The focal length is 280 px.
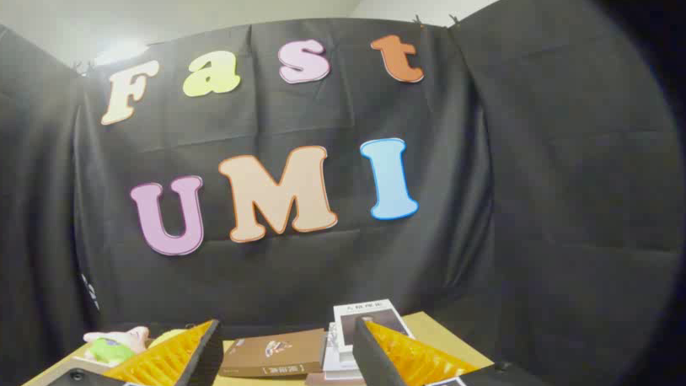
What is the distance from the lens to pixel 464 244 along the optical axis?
1.00m

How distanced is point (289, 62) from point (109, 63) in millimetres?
983

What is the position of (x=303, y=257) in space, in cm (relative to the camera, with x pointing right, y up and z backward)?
(-13.4, -26.0, -94.3)

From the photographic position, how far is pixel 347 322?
0.63m

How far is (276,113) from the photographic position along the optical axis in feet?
3.31

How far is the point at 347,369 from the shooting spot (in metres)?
0.45

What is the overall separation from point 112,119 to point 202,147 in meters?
0.52

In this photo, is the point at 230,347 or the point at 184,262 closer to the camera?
the point at 230,347

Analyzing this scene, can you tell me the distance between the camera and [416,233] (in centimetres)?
99.1

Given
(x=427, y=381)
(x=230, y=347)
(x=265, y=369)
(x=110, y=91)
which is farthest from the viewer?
(x=110, y=91)

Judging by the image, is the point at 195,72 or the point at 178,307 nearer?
the point at 178,307

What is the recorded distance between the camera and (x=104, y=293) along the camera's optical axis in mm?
730

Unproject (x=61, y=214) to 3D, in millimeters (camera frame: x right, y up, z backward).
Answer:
(-1097, -63, -660)

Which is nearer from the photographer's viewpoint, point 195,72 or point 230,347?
point 230,347

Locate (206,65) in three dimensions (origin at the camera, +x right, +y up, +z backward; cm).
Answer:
(-56.7, 67.3, -99.8)

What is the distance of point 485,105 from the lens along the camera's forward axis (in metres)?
1.07

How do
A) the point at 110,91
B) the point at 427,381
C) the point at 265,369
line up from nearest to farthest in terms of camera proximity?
the point at 427,381, the point at 265,369, the point at 110,91

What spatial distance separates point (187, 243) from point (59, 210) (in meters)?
0.61

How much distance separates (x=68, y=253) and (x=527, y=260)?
180.1cm

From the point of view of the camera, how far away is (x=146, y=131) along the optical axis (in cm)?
90.7

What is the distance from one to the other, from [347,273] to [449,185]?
1.750 feet

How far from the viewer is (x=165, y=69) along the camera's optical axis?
959 millimetres

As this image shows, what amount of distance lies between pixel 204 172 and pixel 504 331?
1.43m
